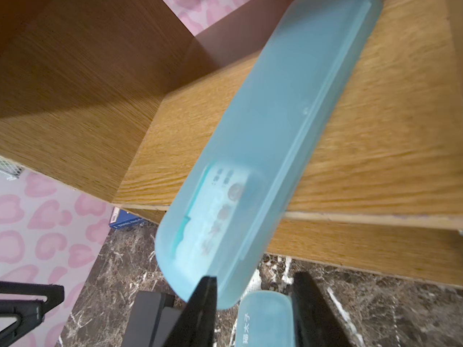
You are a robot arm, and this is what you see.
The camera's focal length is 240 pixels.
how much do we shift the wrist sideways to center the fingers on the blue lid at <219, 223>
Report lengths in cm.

1.6 centimeters to the left.

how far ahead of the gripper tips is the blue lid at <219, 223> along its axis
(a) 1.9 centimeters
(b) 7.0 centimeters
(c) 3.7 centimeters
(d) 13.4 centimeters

c

